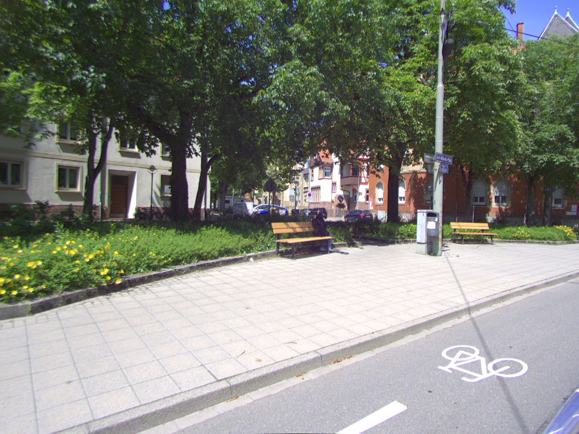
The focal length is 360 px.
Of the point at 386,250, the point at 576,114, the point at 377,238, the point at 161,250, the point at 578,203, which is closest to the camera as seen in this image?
the point at 161,250

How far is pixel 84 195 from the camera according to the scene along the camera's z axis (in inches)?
829

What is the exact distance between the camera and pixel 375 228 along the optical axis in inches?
617

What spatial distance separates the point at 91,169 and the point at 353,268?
18463 millimetres

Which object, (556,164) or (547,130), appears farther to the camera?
(556,164)

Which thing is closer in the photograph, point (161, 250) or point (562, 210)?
point (161, 250)

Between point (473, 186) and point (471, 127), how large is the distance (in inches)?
872

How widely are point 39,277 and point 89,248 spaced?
943 mm

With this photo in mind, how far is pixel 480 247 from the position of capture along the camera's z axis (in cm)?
1316

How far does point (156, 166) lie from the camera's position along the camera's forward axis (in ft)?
90.2

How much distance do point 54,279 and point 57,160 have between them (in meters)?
22.1

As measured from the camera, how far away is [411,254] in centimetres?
1045

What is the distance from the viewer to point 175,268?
640cm

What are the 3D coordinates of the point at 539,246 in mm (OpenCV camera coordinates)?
(10295, 1150, 14504)

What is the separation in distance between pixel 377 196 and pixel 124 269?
39622 millimetres

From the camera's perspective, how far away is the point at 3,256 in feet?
15.2

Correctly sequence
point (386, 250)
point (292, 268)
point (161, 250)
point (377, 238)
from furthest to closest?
point (377, 238) → point (386, 250) → point (292, 268) → point (161, 250)

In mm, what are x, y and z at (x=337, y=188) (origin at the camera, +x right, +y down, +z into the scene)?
(7921, -4441, 58511)

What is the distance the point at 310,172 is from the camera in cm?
6638

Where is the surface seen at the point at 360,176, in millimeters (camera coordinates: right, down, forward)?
(10891, -5992, 54527)

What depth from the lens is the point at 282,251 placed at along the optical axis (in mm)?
9270

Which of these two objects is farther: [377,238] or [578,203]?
[578,203]

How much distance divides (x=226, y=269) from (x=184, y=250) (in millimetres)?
884
